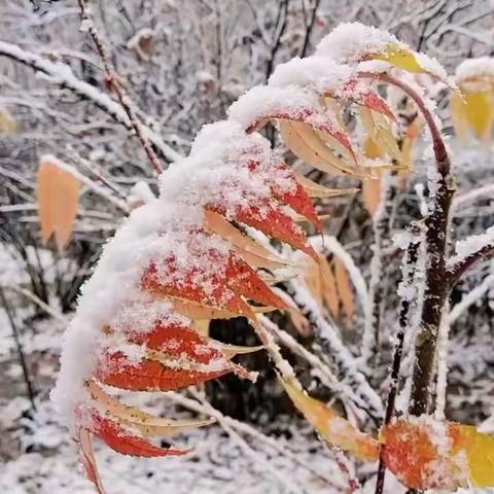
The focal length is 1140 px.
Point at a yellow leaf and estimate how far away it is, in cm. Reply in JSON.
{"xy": [141, 416], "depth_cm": 50.0}
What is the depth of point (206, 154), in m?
0.514
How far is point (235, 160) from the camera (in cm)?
50.7
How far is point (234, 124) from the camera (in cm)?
52.6
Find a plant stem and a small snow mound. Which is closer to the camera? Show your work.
Plant stem: at (433, 255), depth ≈ 62.0 cm
Small snow mound: at (354, 42), depth ≈ 55.9 cm
Comparison: 55.9 < 62.0
Answer: small snow mound
